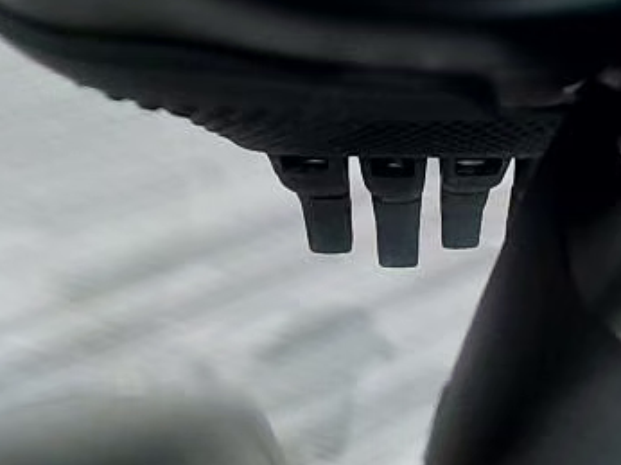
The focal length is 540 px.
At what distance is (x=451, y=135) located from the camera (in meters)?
0.082

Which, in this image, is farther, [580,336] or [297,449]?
[297,449]

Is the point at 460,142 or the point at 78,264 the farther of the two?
the point at 78,264

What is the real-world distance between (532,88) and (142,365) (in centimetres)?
57.2

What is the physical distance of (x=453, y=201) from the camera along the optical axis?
0.136m

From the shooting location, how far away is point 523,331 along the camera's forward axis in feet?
0.205

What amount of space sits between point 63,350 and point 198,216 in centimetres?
17.6

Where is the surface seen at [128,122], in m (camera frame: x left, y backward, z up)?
(0.180, -0.624, 0.111)

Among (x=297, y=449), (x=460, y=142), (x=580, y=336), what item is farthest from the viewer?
(x=297, y=449)

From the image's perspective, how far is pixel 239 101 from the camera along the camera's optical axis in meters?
0.072

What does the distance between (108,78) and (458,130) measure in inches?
1.78

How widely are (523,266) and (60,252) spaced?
1.954ft

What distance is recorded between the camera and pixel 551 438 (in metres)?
0.061

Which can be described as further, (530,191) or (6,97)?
(6,97)

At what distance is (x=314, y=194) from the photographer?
0.143 meters

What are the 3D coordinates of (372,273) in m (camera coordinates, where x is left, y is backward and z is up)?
(-0.069, -0.607, -0.046)

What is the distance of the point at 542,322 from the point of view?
0.195 feet

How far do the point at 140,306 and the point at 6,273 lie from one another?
0.396 feet

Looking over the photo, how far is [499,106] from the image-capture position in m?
0.068

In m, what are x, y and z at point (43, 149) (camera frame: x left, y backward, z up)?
(0.253, -0.616, 0.080)

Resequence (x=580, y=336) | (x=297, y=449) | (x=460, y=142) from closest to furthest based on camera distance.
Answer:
1. (x=580, y=336)
2. (x=460, y=142)
3. (x=297, y=449)

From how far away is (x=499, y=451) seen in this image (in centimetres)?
6.8

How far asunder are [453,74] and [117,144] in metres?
0.600
